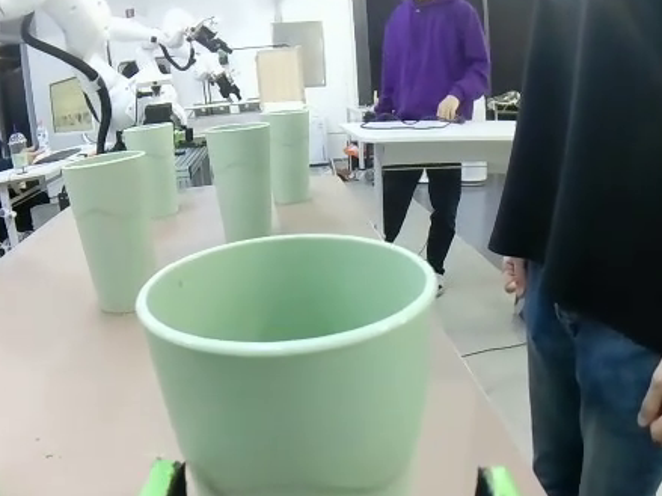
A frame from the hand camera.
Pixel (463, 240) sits 3793 mm from the camera.
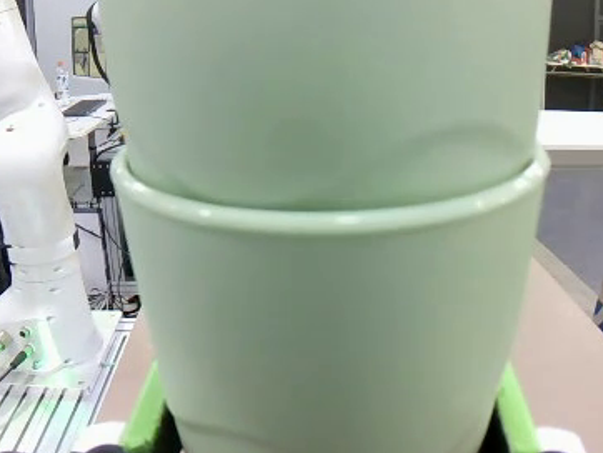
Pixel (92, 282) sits 2549 mm from the camera.
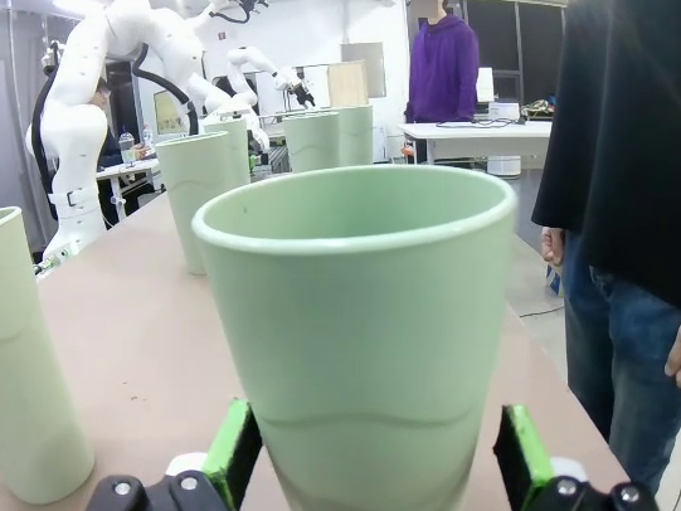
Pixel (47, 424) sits 195 mm from the camera.
